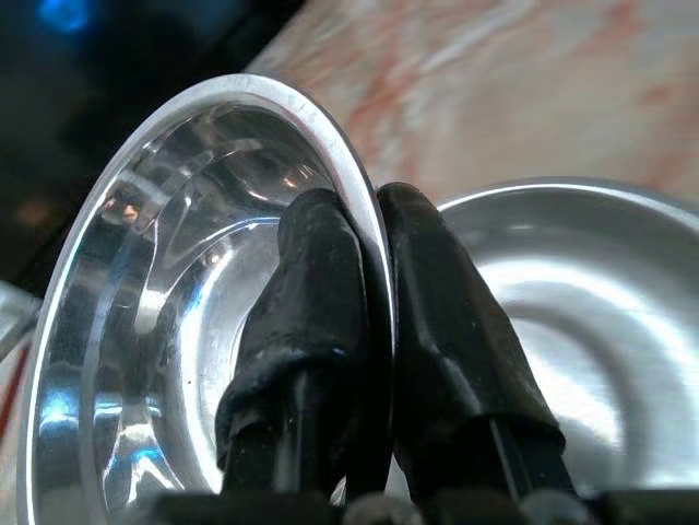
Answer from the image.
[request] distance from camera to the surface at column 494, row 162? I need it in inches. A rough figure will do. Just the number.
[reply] 10
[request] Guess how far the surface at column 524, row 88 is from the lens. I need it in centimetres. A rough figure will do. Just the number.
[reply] 26
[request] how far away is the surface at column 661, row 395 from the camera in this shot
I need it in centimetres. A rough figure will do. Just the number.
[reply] 13
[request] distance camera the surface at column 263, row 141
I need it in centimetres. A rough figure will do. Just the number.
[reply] 13
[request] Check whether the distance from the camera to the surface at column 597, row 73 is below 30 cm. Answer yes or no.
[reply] Yes.
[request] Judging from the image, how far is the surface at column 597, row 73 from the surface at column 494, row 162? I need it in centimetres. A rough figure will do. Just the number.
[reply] 7
